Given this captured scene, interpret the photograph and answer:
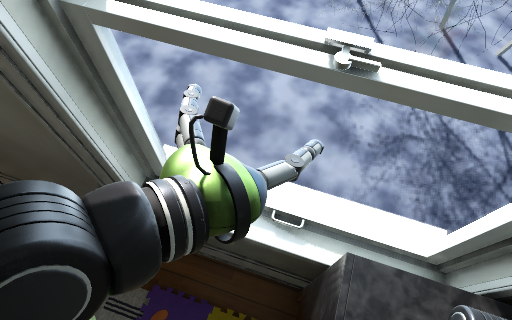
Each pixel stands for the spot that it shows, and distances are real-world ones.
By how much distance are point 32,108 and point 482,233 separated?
1087 mm

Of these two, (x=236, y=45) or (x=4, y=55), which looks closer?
(x=236, y=45)

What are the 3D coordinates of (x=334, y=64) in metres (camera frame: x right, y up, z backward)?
(0.119, 0.144, -0.483)

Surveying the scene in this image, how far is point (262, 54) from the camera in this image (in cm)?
50.2

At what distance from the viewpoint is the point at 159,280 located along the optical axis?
159.2 cm

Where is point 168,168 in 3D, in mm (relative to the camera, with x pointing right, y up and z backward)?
(-69, -7, -253)

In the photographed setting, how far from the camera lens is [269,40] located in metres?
0.510

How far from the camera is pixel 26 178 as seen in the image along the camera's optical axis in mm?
1568

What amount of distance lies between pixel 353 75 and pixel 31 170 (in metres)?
1.451

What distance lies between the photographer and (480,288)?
2.708ft

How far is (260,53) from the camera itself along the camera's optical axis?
1.646ft

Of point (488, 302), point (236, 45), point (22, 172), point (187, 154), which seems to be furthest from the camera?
point (22, 172)

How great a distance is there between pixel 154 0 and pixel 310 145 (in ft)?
1.319

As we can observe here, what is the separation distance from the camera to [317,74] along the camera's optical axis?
0.501 meters

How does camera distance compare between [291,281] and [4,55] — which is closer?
[4,55]

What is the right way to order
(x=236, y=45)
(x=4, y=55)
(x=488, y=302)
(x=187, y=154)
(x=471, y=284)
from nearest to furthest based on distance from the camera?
(x=187, y=154), (x=236, y=45), (x=4, y=55), (x=488, y=302), (x=471, y=284)

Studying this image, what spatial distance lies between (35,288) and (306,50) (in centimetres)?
45.8

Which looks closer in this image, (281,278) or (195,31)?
(195,31)

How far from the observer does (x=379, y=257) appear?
102.4 centimetres

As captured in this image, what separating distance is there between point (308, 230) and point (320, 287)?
0.180 m

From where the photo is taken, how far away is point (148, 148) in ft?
3.142

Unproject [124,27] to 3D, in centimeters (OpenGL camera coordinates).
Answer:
(-22.7, 22.8, -55.0)
